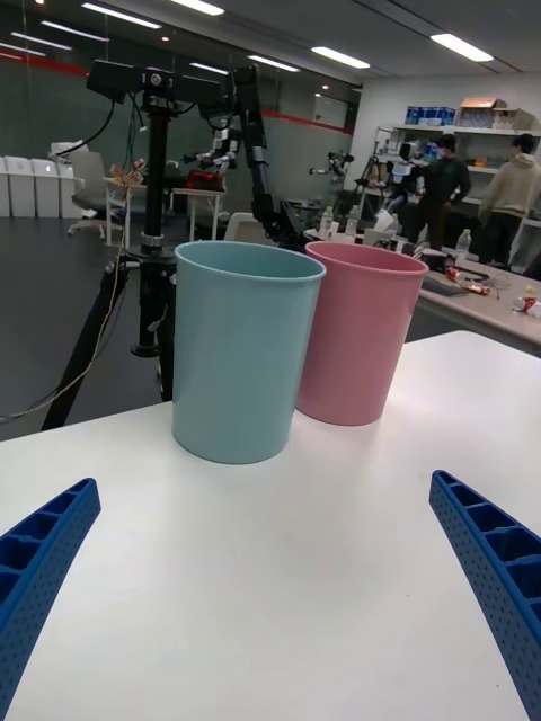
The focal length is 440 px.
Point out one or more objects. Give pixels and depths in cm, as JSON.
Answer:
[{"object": "pink bin", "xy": [358, 329], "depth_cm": 55.0}, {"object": "light blue bin", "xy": [239, 347], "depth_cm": 43.7}]

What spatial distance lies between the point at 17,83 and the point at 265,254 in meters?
6.94

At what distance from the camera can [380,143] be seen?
722.1cm

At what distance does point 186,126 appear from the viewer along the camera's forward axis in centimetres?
686.2

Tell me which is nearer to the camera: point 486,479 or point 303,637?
point 303,637

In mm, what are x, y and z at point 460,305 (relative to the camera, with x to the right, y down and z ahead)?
(734, -218, 1681)

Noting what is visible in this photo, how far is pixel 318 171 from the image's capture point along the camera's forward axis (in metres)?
7.30

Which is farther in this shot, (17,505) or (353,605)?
(17,505)

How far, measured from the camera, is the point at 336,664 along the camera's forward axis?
1.009 feet

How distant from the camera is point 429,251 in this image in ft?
7.75

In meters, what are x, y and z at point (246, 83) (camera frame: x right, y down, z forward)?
(-0.039, -0.489, 0.766)

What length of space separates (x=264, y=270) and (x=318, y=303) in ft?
0.26

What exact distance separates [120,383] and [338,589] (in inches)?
86.95

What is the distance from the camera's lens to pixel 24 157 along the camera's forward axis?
232.45 inches

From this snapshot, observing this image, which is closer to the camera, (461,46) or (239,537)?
(239,537)

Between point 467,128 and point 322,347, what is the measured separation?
740.0 cm

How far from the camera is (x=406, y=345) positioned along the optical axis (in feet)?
3.11

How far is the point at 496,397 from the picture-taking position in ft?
2.50
